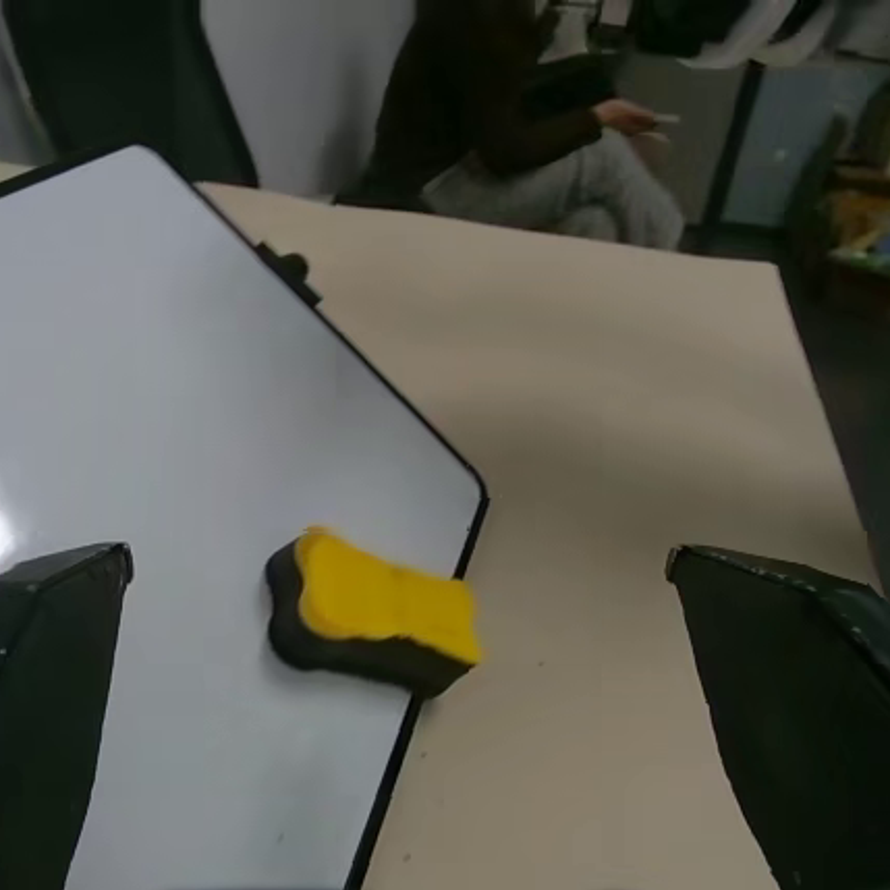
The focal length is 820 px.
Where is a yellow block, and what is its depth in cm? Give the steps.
Location: (374, 608)
Opposite edges: (266, 581), (478, 662)
Size in pixels = sqrt((478 - 266)**2 + (662 - 581)**2) = 227 px
True size ~ 6.9 cm
Depth = focal length * true size / size in pixels = 820 * 6.9 / 227 = 24.9 cm
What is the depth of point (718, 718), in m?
0.092
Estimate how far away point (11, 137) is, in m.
0.875
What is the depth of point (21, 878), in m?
0.068
